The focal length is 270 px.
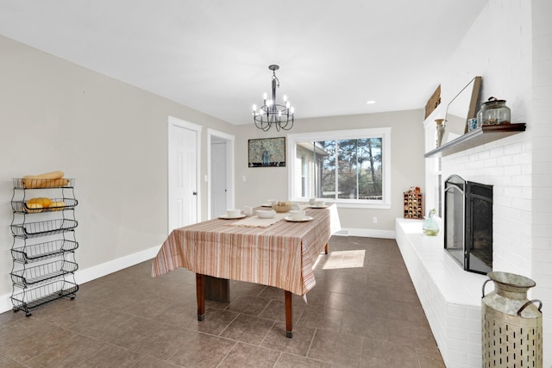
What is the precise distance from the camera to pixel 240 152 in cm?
619

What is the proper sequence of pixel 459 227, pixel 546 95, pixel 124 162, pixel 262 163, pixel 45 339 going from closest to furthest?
1. pixel 546 95
2. pixel 45 339
3. pixel 459 227
4. pixel 124 162
5. pixel 262 163

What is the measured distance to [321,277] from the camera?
3.14 m

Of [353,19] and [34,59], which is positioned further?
[34,59]

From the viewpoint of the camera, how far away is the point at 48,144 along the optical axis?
2723 millimetres

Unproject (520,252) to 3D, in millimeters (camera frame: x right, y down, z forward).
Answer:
(1425, 397, 1575)

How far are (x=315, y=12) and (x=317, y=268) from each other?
109 inches

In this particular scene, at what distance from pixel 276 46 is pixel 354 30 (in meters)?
0.72

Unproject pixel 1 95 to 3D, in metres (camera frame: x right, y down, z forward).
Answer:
(-2.41, -0.78, 2.37)

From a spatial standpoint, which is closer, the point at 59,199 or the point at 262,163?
the point at 59,199

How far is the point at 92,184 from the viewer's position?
3.14m

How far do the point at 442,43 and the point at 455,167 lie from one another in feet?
3.96

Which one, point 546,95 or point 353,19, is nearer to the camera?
point 546,95

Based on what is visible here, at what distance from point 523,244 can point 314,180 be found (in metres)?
4.30

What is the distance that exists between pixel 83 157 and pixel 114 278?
1.44 metres

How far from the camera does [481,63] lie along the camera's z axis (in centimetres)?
216

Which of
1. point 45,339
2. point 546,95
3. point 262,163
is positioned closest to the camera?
point 546,95

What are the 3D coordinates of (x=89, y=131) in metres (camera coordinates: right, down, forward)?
(-2.16, -0.61, 3.12)

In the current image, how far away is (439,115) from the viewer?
365 cm

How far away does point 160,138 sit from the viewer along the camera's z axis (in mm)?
4094

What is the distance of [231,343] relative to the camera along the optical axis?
1.90 m

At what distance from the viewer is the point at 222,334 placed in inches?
79.0

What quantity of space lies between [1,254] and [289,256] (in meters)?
2.58
